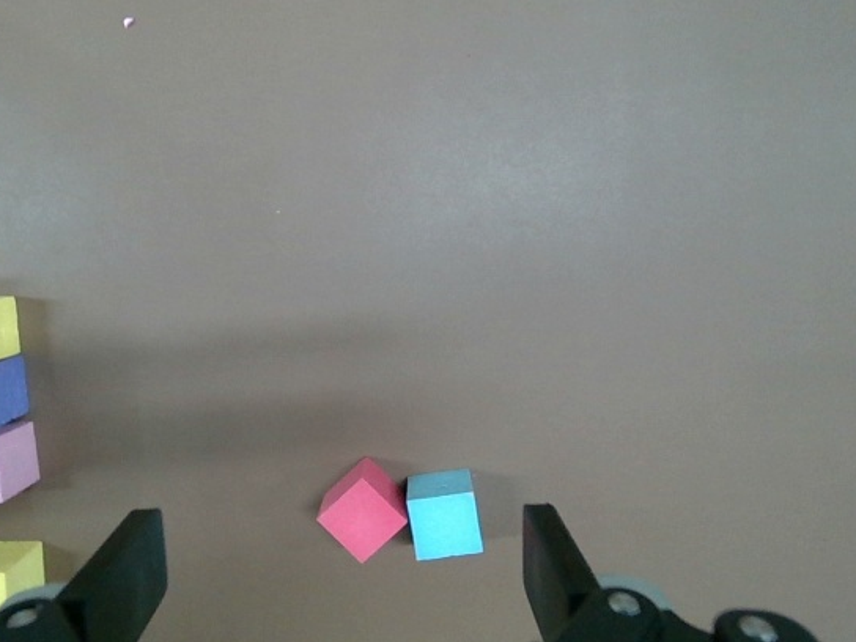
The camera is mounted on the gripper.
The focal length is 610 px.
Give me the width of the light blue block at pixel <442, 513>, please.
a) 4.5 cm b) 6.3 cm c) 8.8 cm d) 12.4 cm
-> b) 6.3 cm
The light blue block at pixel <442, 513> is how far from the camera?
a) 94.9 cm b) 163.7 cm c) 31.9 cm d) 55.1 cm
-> d) 55.1 cm
